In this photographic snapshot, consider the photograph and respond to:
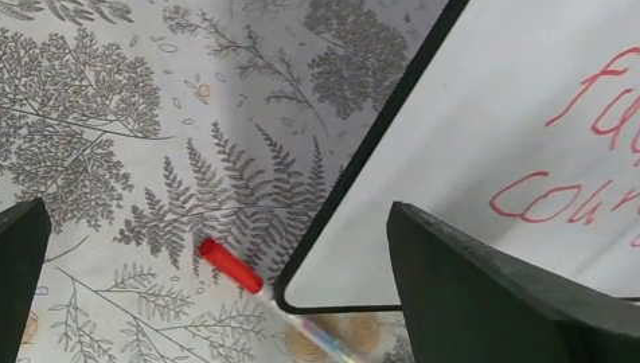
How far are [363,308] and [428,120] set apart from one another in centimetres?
14.1

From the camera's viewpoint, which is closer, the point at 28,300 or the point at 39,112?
the point at 28,300

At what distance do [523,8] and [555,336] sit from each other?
188 mm

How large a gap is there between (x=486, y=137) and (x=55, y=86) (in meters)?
0.214

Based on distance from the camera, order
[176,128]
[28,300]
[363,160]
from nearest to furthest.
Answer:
[28,300] < [363,160] < [176,128]

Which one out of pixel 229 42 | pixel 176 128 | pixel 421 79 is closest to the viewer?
pixel 421 79

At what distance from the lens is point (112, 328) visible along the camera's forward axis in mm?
288

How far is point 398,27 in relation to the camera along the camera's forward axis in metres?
0.427

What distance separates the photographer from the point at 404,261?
14.3 centimetres

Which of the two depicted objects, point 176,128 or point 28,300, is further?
point 176,128

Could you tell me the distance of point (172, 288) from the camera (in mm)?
309

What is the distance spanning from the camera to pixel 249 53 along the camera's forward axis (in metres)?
0.349

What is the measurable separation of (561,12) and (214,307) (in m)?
0.223

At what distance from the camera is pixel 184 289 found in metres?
0.314

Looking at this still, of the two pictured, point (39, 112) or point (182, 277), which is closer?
point (39, 112)

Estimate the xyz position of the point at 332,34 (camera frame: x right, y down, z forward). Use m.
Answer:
(0.008, -0.099, 0.390)

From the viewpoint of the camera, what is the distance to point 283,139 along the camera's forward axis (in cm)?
36.0

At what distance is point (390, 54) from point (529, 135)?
14.6 centimetres

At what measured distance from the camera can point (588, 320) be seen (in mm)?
83

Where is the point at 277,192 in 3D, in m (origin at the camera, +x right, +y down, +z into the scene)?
(-0.027, 0.007, 0.355)

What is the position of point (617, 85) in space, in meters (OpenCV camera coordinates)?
(0.142, -0.047, 0.302)

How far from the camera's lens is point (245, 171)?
0.342 metres

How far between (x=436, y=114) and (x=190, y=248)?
0.149 meters
